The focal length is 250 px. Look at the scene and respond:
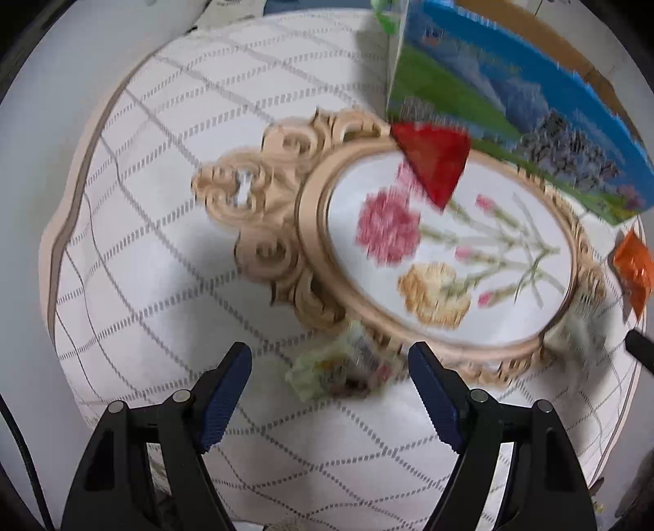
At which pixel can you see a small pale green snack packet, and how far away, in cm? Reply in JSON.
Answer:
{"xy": [339, 371], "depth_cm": 15.8}

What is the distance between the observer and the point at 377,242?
15.5 centimetres

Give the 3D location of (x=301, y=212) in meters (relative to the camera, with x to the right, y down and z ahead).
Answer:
(-0.017, -0.040, 0.155)

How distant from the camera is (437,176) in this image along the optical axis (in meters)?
0.149

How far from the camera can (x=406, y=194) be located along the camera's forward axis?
0.507 feet

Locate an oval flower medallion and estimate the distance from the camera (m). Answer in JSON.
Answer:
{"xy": [449, 253], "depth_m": 0.152}

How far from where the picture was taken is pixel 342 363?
15.8 cm

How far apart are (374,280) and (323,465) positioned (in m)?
0.149

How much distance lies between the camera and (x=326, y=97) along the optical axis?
15.7cm

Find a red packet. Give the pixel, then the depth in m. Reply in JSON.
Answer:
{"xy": [433, 159], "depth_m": 0.147}

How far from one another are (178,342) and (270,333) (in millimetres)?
74

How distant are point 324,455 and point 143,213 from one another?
9.29 inches

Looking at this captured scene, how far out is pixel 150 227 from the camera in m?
0.158

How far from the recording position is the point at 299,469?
157 millimetres

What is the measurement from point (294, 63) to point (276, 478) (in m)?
0.354

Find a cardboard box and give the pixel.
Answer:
(511, 98)

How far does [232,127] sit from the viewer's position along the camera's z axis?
0.151m

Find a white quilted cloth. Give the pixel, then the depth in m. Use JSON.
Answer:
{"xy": [163, 228], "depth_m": 0.157}

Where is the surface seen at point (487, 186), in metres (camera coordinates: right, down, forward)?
(0.120, -0.067, 0.153)
